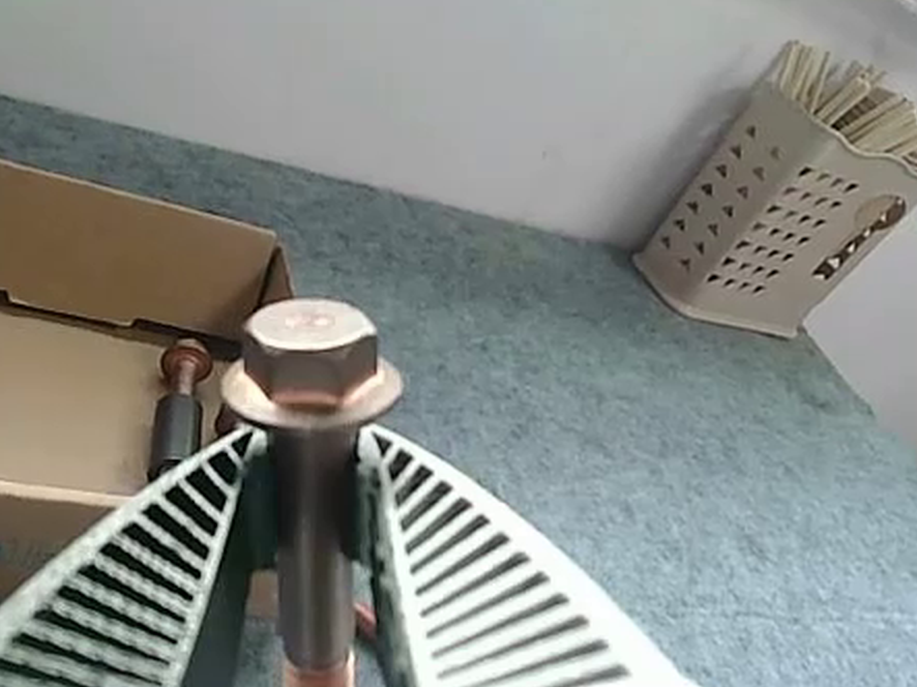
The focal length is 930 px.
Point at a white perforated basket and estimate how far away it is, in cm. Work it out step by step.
Pixel: (787, 205)
Edges: (711, 322), (843, 139)
Size in the image = sqrt((843 - 711)**2 + (322 - 139)**2) = 226 px
Physical size ~ 15.4 cm
Depth = focal length * physical size / size in the image = 930 * 15.4 / 226 = 63.4 cm
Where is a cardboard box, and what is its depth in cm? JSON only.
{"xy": [19, 299], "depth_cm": 36.4}
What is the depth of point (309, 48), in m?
0.519
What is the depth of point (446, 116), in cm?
58.0
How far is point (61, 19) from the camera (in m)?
0.466
